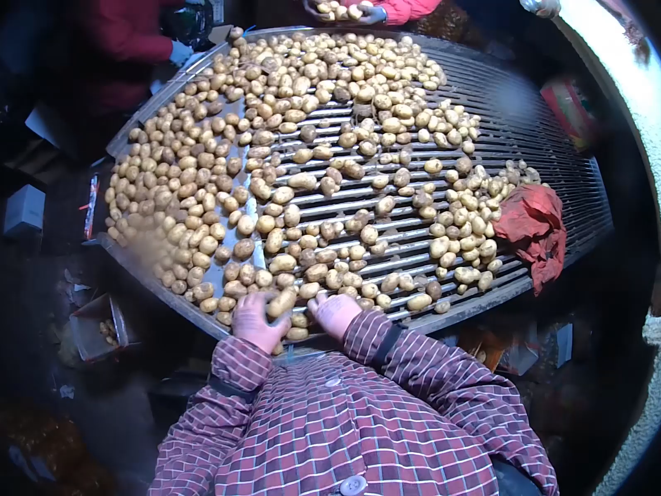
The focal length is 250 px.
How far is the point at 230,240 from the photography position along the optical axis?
55.2cm

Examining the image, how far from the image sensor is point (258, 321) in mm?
385

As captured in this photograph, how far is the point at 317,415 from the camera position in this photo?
20.8 centimetres

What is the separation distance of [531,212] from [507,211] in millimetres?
119

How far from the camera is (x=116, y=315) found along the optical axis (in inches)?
23.87

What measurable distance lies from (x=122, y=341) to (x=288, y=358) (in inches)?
23.18

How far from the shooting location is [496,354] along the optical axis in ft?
2.80

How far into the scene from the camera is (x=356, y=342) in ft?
1.33

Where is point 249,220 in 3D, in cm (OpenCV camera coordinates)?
(-17.7, -5.9, 53.5)

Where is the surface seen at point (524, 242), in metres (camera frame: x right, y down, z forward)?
(0.603, -0.012, 0.622)

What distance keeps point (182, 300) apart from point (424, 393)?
502 millimetres

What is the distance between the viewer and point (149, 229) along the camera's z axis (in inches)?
19.88

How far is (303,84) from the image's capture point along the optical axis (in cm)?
59.2

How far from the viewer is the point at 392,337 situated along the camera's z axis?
1.330ft

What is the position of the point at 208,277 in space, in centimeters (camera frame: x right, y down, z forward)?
(-27.5, 6.9, 52.7)

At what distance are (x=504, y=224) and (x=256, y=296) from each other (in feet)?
2.16

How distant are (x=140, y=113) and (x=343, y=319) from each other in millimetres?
779

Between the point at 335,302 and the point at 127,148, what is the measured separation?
0.72 metres
